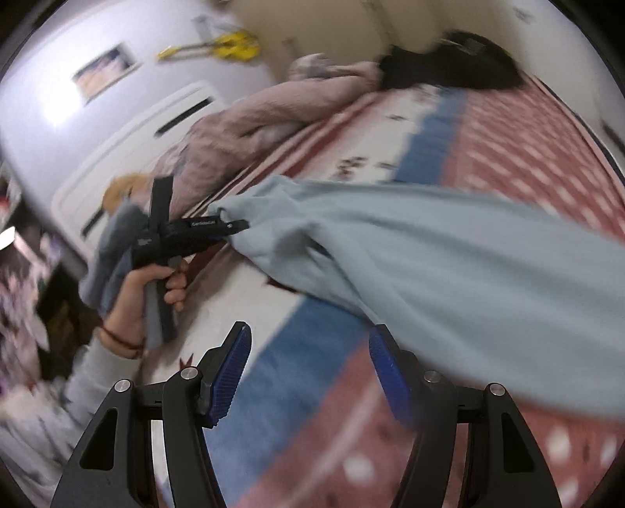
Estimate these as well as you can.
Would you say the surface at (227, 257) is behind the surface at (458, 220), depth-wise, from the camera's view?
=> yes
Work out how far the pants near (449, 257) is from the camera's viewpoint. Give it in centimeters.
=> 16.7 cm
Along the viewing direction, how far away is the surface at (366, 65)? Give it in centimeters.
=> 73.3 cm
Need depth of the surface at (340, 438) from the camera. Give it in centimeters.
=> 12.9 cm
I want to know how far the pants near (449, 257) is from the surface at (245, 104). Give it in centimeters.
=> 85.9 cm
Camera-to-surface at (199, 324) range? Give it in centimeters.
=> 28.4 cm
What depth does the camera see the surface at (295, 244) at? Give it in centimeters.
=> 25.3 cm
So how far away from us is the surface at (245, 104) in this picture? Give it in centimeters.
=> 71.1 cm
